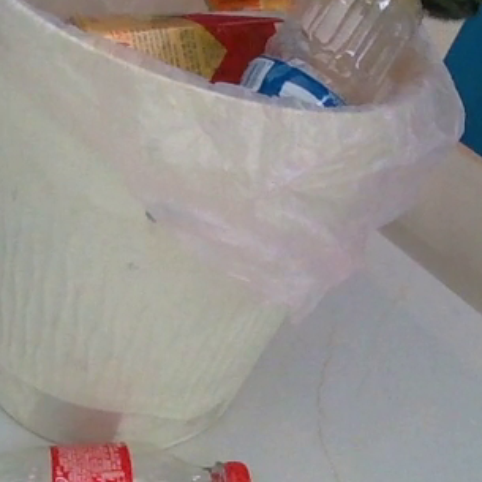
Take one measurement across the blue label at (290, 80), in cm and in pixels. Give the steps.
True size ≈ 4.2 cm
Edge pixels: (246, 71), (328, 88)
Size in pixels = √((328 - 246)² + (88 - 71)²) = 84 px
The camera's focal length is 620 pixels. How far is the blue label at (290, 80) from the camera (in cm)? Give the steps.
Depth = focal length · true size / size in pixels = 620 · 4.2 / 84 = 31.0 cm
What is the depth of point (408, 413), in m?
0.554
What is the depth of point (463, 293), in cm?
79.6
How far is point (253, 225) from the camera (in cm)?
27.6
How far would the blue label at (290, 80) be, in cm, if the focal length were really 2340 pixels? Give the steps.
Depth = focal length · true size / size in pixels = 2340 · 4.2 / 84 = 117.0 cm
